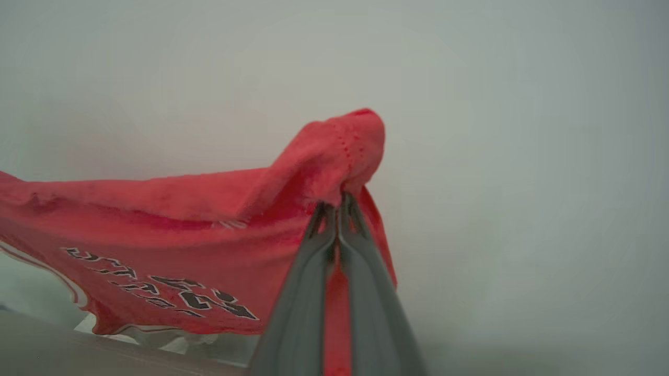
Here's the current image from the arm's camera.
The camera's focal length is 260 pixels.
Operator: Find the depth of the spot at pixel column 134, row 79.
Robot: about 9.6 in
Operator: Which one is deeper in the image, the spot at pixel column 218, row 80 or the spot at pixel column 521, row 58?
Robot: the spot at pixel column 218, row 80
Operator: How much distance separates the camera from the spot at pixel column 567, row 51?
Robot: about 7.3 in
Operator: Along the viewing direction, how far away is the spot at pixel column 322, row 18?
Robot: about 7.9 in
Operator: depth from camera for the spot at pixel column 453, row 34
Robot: about 7.6 in
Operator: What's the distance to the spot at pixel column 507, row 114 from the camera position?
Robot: about 8.4 in
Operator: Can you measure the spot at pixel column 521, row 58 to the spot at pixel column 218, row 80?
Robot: about 10.0 in
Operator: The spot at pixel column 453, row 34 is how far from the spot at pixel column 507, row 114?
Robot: about 3.2 in
